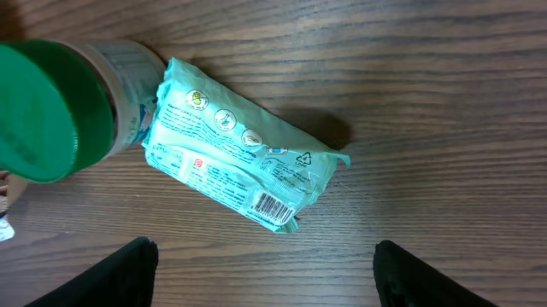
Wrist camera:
Sweeping across the image from its left edge, which of the mint-green packet located at (219, 144) or the green lid located at (55, 111) would the gripper draw level with first?
the green lid
If a vertical crop line were drawn between the green lid located at (55, 111) and the mint-green packet located at (219, 144), which side, right or left, should you keep to retain the mint-green packet located at (219, 144)?
right
